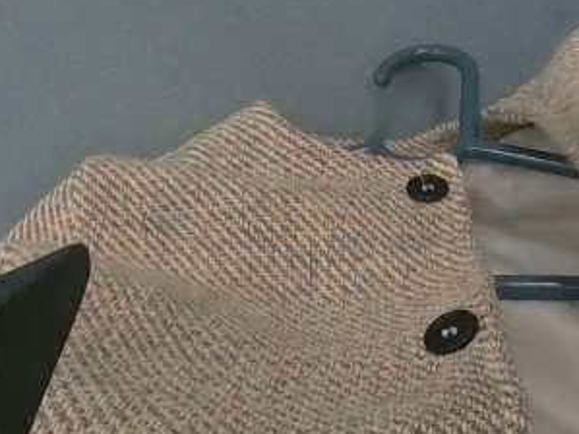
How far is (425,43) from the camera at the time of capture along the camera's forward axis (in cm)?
37.8

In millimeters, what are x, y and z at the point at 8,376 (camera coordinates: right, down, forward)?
(-36, 21, 100)

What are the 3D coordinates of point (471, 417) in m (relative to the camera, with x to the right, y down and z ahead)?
(0.045, 0.049, 0.184)

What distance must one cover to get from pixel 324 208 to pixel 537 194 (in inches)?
3.61

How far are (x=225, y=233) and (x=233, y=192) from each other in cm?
1.9

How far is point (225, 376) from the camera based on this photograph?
0.22m

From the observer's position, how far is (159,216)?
0.991 feet

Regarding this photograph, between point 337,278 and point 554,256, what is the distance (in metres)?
0.09

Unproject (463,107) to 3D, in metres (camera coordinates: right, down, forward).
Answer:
(0.079, -0.049, 0.350)

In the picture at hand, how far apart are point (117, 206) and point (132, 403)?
123 millimetres

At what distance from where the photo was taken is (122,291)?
0.25 metres

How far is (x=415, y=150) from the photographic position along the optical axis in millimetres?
344

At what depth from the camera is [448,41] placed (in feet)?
1.25

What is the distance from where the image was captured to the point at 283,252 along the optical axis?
0.29m

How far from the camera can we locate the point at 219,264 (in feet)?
0.94

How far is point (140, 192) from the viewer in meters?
0.31

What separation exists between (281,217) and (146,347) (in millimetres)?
89
